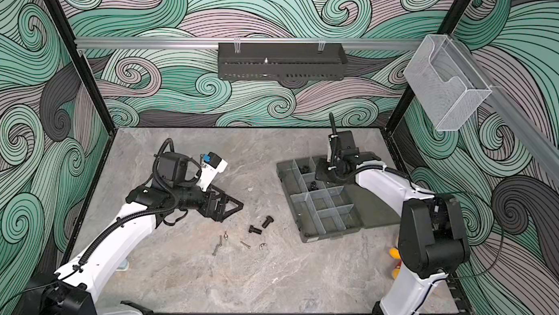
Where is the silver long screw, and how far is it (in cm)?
(221, 237), 93.2 cm
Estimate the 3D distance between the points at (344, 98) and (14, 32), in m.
1.08
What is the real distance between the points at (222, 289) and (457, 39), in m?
1.02
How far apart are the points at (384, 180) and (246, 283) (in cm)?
48.5
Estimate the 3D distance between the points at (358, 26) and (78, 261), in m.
0.99
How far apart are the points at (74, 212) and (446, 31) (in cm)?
134.8
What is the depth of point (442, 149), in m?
0.97
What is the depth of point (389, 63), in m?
1.05
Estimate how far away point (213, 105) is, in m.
1.18
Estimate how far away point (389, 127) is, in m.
1.25
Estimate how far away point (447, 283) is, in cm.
84.8
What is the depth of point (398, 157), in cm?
120.4
